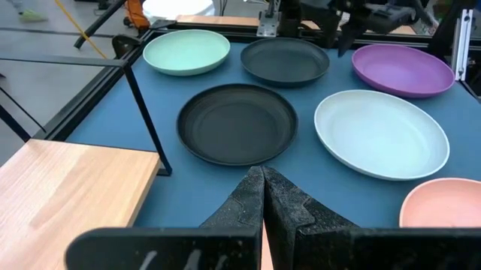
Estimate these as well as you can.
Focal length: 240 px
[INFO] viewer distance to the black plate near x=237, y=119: 42.3cm
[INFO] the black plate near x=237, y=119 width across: 19.2cm
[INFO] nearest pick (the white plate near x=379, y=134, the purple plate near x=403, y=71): The white plate
